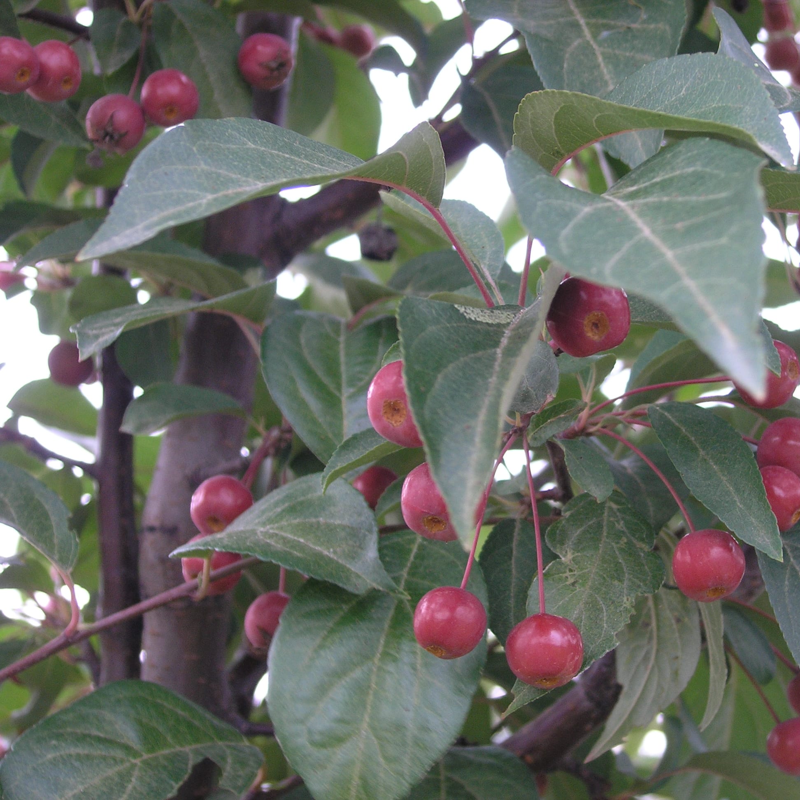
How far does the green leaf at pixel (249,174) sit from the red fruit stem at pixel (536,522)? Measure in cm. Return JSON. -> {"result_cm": 10.4}
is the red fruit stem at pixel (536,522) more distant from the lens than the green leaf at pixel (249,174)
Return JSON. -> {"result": true}
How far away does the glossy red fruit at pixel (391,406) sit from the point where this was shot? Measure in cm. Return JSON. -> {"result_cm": 24.8}
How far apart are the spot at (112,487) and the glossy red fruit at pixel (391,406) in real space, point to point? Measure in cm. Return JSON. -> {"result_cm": 20.9}
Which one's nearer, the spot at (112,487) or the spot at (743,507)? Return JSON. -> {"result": "spot at (743,507)"}
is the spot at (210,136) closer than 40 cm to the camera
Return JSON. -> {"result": true}
